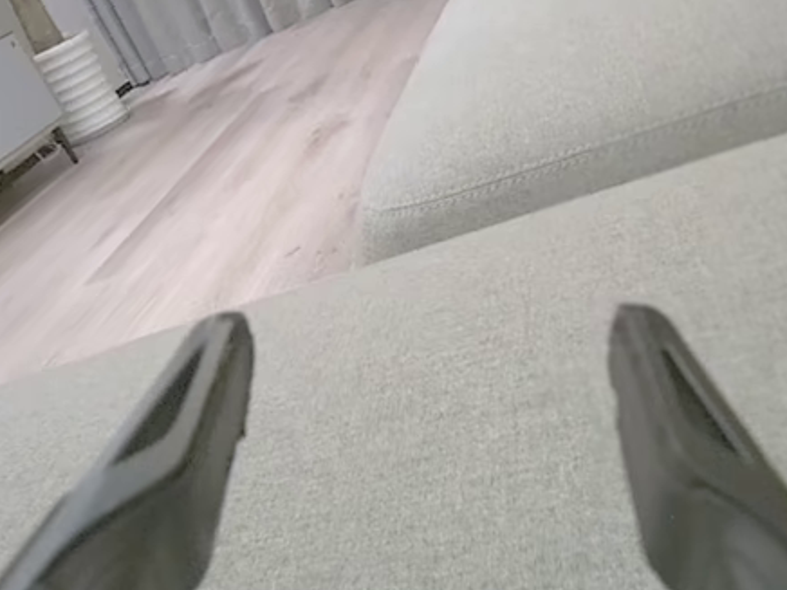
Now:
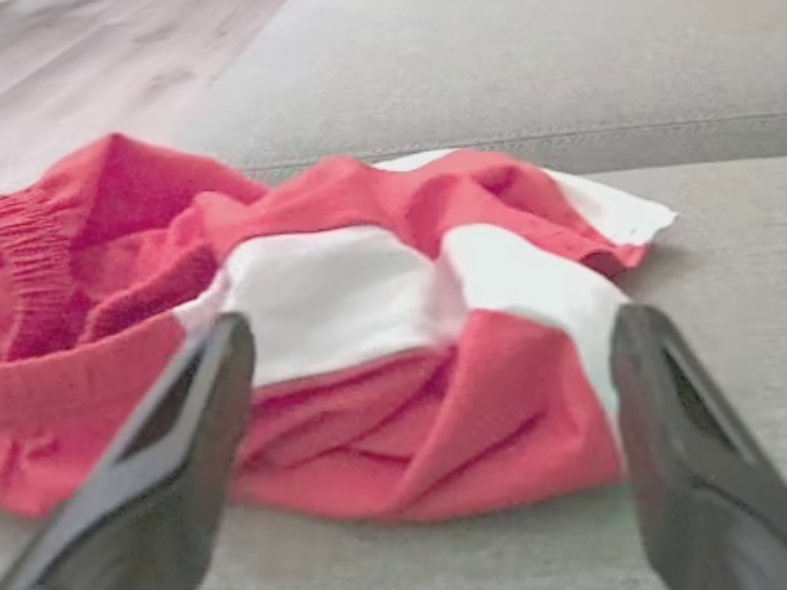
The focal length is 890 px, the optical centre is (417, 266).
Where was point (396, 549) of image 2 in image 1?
hidden
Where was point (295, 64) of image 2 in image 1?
[459, 88]
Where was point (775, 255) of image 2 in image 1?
out of view
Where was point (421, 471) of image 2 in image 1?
hidden
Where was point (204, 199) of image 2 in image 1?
moved
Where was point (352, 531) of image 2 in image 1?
hidden
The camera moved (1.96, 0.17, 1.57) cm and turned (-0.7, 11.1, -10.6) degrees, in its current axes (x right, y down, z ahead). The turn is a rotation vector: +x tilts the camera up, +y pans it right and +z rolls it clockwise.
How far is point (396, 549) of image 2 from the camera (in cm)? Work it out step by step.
Match in image 1: hidden, so can't triangulate
Estimated depth ≈ 22.1 cm
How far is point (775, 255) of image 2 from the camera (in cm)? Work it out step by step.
Match in image 1: out of view, so can't triangulate
Estimated depth ≈ 32.5 cm
